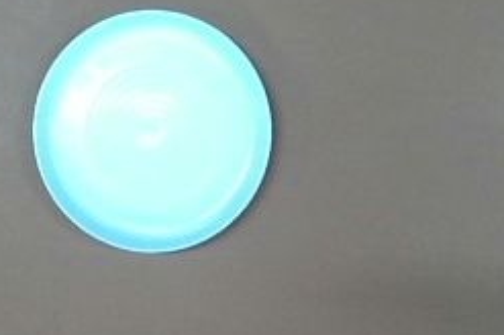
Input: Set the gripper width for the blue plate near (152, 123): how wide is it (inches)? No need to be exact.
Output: 7 inches
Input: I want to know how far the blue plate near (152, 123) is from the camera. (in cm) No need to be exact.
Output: 62 centimetres
